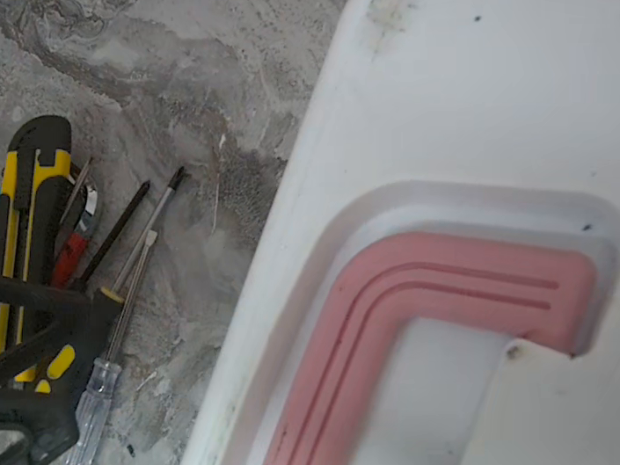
> Give me the range from the camera to the spot at 26,58.
(A) 38 cm (B) 22 cm
(A) 38 cm
> Compare the depth of the spot at 122,48 and the spot at 419,208. Which is farther?
(A) the spot at 122,48 (B) the spot at 419,208
(A) the spot at 122,48
> Under 19 cm from the camera, the spot at 377,119?
(A) No (B) Yes
(B) Yes
> Quick check: how far is the spot at 382,80 from the spot at 353,230?
(A) 6 cm (B) 9 cm (C) 3 cm (D) 15 cm
(C) 3 cm
> Along the viewing direction, how far away is the spot at 353,230?
(A) 8 cm (B) 15 cm
(B) 15 cm
> What's the straight distance from the spot at 122,48 over to the spot at 307,255?
(A) 13 cm (B) 26 cm
(B) 26 cm
> From the camera, how far is the spot at 382,80?
(A) 15 cm (B) 21 cm (C) 11 cm (D) 30 cm
(A) 15 cm
> I want to know how far the spot at 419,208 is from the spot at 26,58.
(A) 34 cm (B) 55 cm (C) 88 cm
(A) 34 cm
